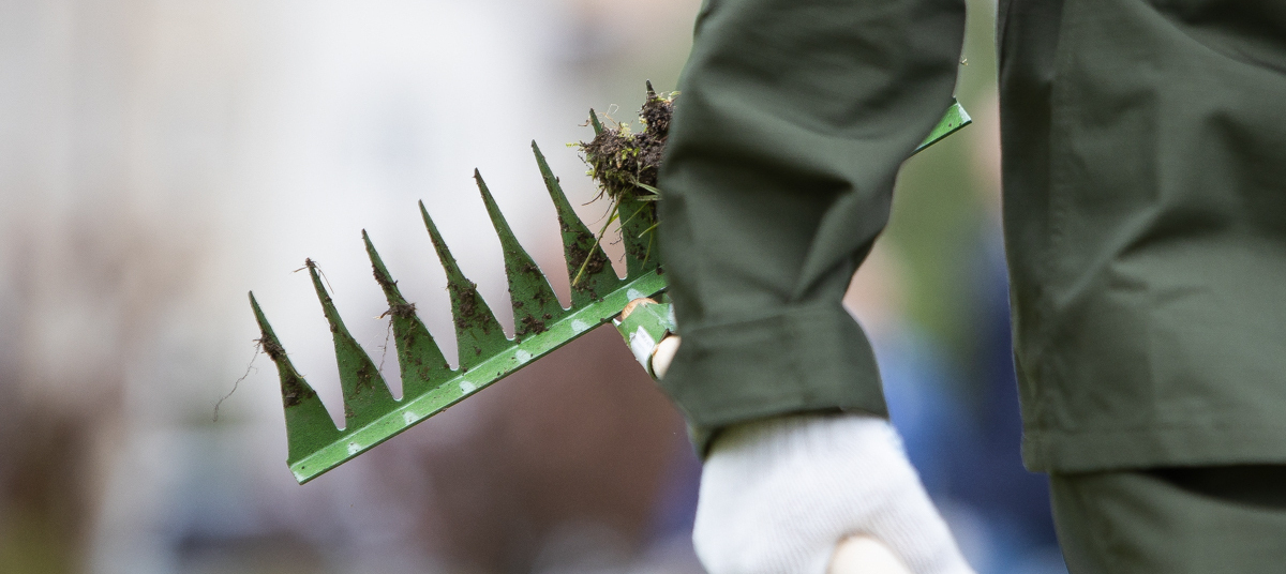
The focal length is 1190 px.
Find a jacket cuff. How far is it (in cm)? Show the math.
Position in the image: (772, 369)
Opposite edges: (661, 386), (872, 355)
Size in the image = √((872 − 661)² + (386 − 355)²) = 213 px
Real size ≈ 12.0 cm
Depth = focal length × real size ÷ size in the image = 1190 × 12.0 ÷ 213 = 67.0 cm
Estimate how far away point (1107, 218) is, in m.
0.715
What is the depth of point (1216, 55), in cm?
69.1
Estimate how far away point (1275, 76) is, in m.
0.689
